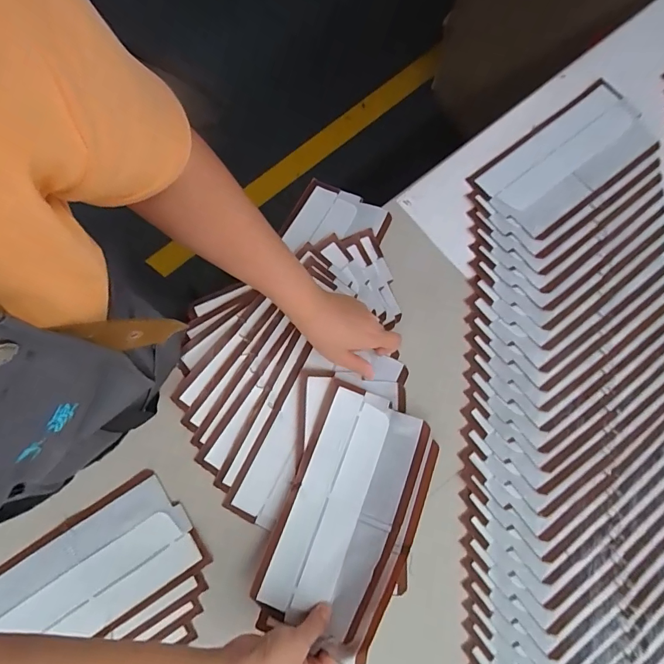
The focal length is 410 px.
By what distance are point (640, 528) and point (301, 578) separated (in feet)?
1.203

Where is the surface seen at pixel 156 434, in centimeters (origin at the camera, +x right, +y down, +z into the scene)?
(-20.4, 12.0, 47.7)

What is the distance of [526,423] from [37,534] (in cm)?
55.9

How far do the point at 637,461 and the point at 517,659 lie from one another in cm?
24.7

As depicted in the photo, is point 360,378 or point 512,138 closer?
point 360,378

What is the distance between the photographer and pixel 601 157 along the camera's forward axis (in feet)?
1.767

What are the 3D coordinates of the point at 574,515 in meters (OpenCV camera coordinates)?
(0.262, 0.199, 0.440)

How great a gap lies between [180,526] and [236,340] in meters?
0.217

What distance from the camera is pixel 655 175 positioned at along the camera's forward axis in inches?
21.16

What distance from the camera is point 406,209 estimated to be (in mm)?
547

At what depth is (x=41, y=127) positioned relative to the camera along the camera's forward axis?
154 mm

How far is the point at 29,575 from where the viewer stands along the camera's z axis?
16.98 inches

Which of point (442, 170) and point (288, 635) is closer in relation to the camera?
point (288, 635)

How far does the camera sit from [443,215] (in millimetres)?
542

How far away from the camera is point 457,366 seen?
496 mm

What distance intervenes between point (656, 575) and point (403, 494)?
0.277m

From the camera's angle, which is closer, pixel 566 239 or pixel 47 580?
pixel 47 580

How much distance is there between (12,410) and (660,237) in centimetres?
66.9

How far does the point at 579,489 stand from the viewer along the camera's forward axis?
1.460 ft

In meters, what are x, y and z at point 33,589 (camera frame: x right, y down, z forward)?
(-0.312, 0.270, 0.426)

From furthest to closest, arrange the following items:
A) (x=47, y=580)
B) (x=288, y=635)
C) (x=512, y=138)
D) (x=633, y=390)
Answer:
(x=512, y=138)
(x=633, y=390)
(x=47, y=580)
(x=288, y=635)

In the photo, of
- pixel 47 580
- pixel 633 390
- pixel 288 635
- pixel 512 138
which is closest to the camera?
pixel 288 635

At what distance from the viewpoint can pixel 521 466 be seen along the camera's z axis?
0.458 meters
